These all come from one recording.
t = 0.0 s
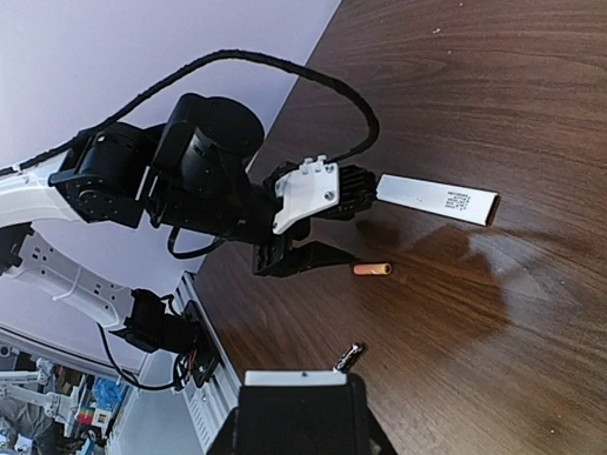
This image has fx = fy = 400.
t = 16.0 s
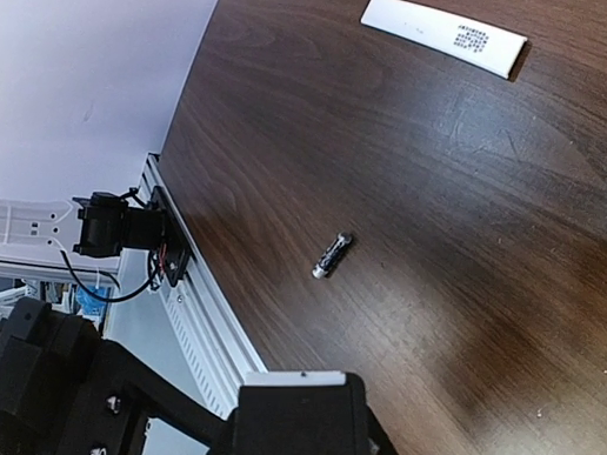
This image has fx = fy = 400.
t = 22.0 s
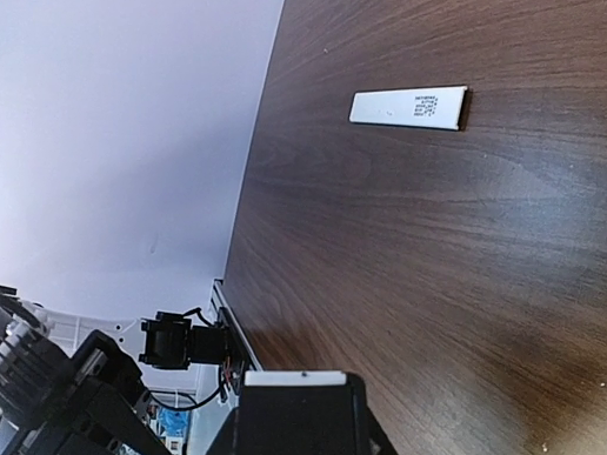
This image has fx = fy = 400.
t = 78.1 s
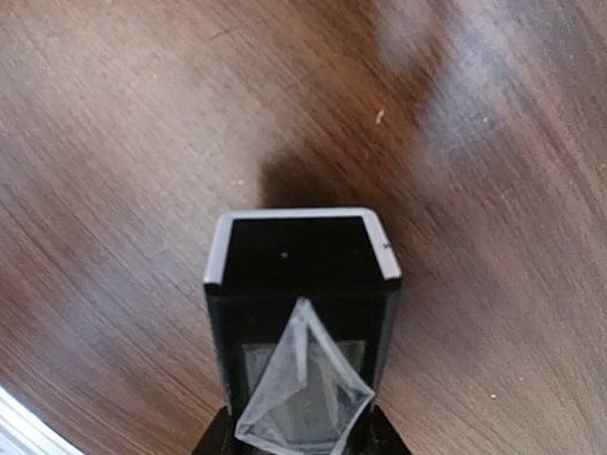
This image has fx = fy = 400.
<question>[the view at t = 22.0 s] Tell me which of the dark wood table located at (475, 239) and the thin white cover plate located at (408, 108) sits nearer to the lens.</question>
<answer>the dark wood table</answer>
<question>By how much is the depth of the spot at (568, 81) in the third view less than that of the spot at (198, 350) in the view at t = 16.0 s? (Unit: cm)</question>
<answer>30.5cm</answer>
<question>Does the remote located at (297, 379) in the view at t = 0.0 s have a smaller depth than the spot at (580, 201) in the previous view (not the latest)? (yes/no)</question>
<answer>yes</answer>
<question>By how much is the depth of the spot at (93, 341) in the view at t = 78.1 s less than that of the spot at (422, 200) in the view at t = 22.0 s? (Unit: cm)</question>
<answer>14.4cm</answer>
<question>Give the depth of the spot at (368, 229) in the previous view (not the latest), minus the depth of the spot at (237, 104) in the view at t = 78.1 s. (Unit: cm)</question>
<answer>24.3cm</answer>
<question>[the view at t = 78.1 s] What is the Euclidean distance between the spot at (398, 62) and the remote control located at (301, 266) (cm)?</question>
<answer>approx. 4.1cm</answer>
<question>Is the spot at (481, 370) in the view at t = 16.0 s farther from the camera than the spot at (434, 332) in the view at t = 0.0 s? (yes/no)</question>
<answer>no</answer>
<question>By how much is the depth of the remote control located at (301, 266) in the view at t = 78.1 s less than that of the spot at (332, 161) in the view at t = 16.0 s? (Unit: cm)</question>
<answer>25.5cm</answer>
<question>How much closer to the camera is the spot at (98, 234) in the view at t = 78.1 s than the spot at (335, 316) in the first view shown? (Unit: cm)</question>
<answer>31.6cm</answer>
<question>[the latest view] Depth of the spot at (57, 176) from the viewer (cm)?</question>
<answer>approx. 8.9cm</answer>
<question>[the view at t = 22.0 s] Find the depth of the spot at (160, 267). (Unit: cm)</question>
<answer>approx. 76.7cm</answer>
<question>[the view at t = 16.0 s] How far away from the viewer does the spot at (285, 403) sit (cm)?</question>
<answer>approx. 6.7cm</answer>
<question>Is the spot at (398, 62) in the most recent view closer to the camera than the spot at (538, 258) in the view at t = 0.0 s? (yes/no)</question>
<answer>yes</answer>
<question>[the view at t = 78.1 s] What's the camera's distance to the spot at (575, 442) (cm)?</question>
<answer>approx. 12.0cm</answer>
